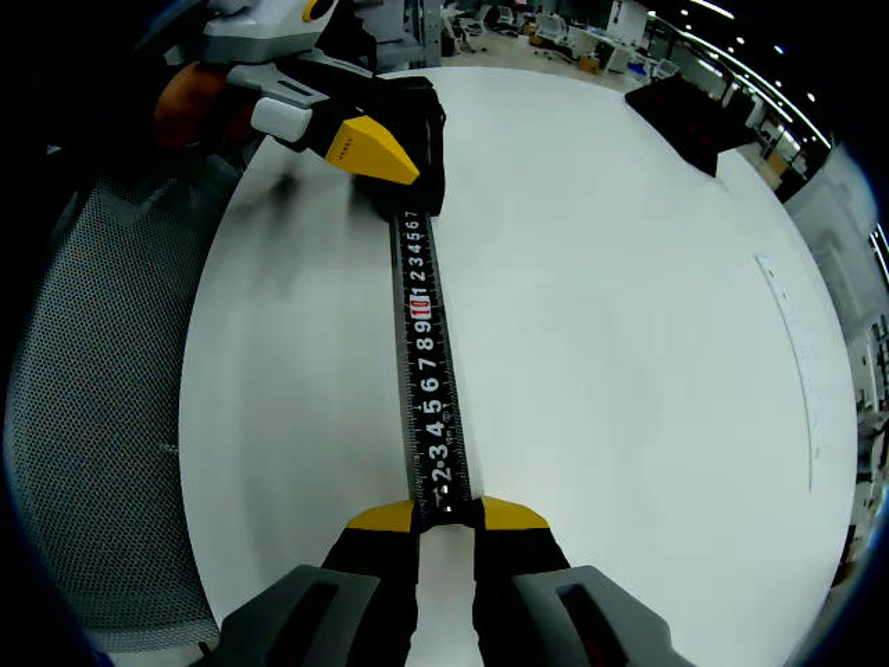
Teleop here, how wide is the black tape measure at pixel (434, 427) so I can set the jaws? -> 2.2 centimeters
